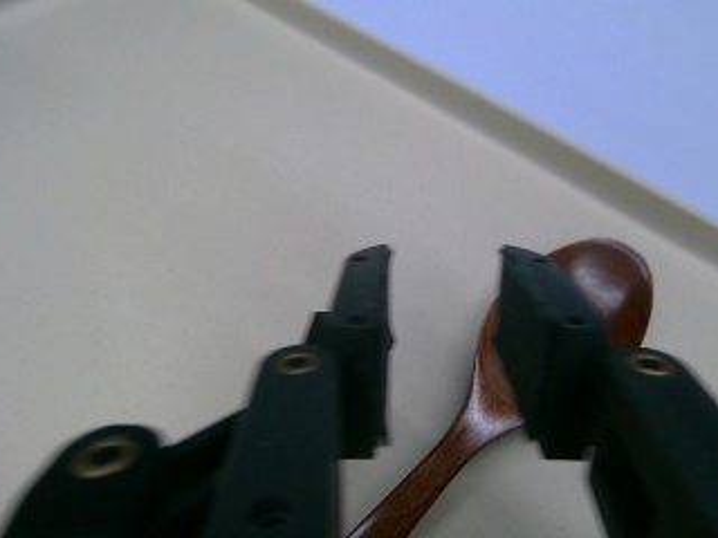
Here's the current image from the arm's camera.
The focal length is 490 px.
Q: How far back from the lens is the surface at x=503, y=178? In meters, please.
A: 0.185 metres.
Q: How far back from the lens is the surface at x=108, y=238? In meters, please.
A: 0.176 metres.
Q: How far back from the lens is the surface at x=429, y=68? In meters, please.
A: 0.203 metres.
